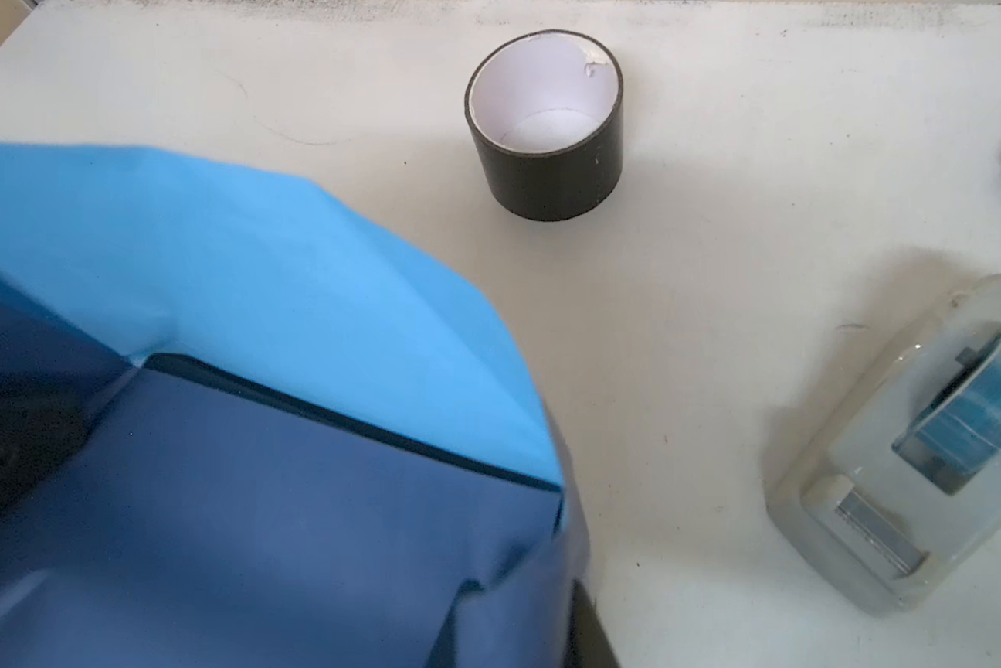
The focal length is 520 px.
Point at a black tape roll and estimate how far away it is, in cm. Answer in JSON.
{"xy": [541, 102], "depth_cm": 31.4}
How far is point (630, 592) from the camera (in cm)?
20.9
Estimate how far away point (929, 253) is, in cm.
24.7
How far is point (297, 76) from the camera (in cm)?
39.4
